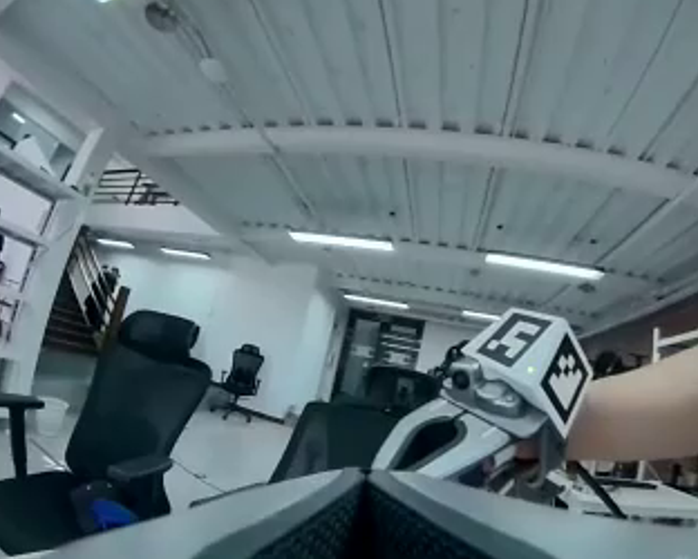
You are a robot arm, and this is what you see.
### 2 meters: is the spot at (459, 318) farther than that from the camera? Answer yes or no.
Yes.

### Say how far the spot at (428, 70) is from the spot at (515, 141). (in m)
0.80 meters.

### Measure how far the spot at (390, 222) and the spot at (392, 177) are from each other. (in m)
0.91 meters.

